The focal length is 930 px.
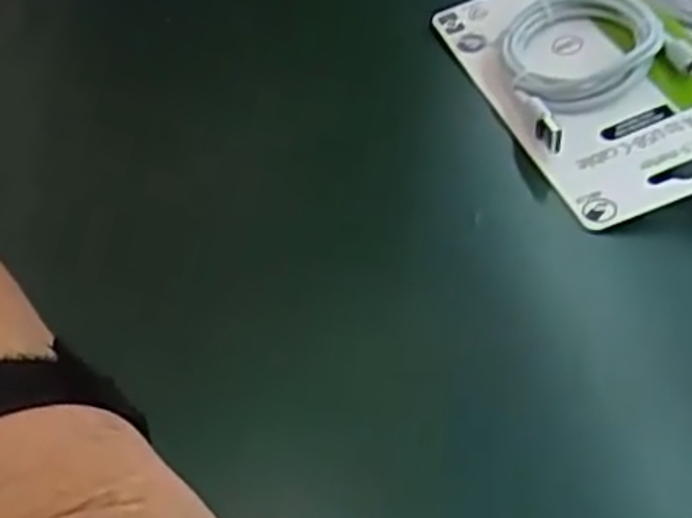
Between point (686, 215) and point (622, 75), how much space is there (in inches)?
2.81

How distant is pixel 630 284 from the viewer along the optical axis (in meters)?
0.368

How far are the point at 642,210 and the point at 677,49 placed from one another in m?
0.084

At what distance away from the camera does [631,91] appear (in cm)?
40.6

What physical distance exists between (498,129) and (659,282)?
111 millimetres

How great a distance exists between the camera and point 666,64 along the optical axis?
1.348ft

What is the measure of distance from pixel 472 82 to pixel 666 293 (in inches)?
6.04

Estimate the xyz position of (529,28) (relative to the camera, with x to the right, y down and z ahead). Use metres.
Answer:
(0.089, -0.112, 0.450)

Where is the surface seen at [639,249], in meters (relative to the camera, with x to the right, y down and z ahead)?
(0.117, -0.004, 0.372)

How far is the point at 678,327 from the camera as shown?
357 millimetres

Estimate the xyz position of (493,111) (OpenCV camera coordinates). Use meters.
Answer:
(0.070, -0.070, 0.440)

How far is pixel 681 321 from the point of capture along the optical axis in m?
0.358

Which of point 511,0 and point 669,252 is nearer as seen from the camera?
point 669,252

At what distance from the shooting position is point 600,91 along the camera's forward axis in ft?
1.336

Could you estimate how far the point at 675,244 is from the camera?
37.1 centimetres

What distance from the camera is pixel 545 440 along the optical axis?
353 mm

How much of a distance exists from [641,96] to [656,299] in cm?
9.6

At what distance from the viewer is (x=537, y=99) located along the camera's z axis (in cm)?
41.3
